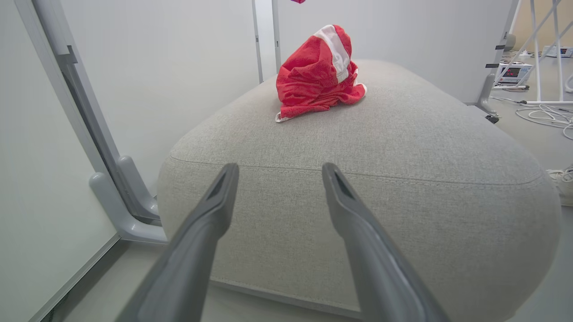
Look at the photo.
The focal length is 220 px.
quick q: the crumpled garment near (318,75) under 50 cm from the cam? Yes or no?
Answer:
Yes
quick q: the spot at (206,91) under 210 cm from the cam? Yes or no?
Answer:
Yes
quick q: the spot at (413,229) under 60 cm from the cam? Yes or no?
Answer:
Yes
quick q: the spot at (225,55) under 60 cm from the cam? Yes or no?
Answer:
No
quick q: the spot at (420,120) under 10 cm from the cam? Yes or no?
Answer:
No
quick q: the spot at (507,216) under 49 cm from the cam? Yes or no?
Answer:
Yes
